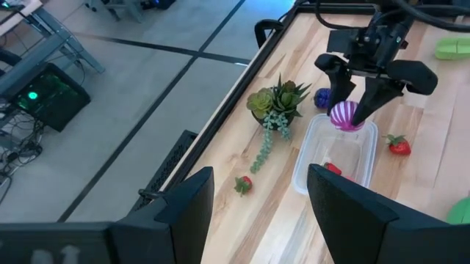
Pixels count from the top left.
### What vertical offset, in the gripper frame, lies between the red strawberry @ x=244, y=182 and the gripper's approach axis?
Move 7.8 in down.

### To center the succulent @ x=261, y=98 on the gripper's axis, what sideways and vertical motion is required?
It's 1.6 in right and 1.9 in down in the gripper's frame.

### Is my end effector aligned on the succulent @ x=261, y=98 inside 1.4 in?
no

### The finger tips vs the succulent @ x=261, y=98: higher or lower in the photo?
The finger tips are lower in the photo.

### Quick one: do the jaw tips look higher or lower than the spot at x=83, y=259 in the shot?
In the shot, the jaw tips appear higher than the spot at x=83, y=259.

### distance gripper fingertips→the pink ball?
That's about 12.6 in.

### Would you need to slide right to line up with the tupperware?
yes

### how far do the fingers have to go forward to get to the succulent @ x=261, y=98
16.3 in.

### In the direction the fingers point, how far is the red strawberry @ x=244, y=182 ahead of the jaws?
Approx. 12.6 in.

